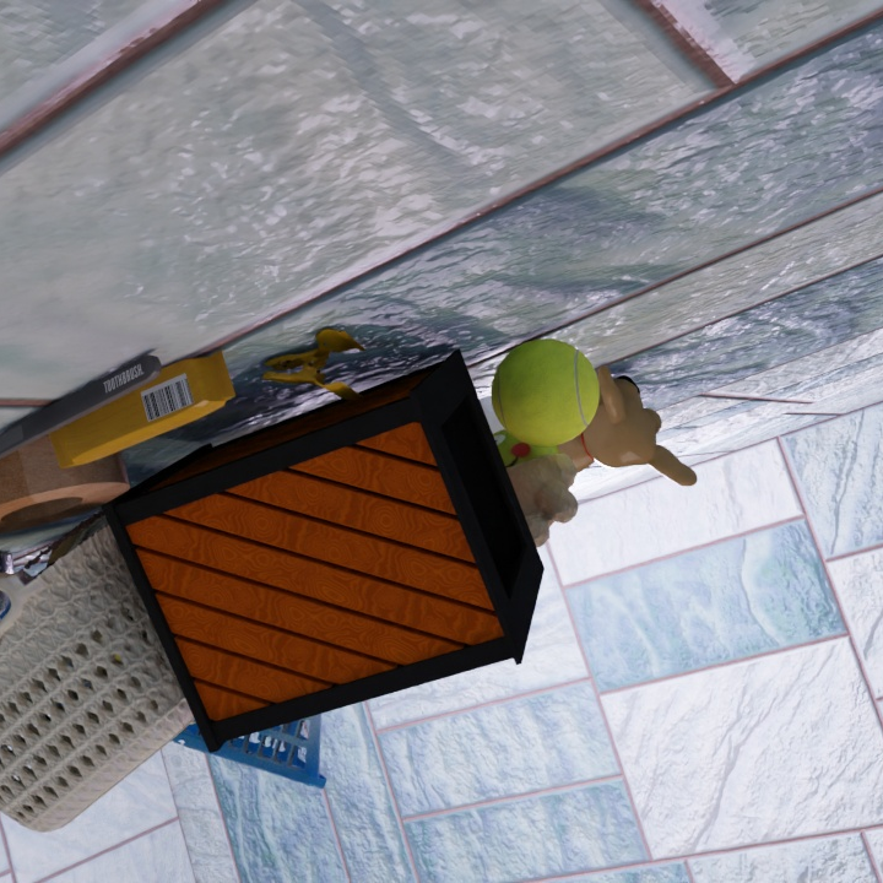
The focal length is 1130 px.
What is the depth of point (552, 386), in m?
0.652
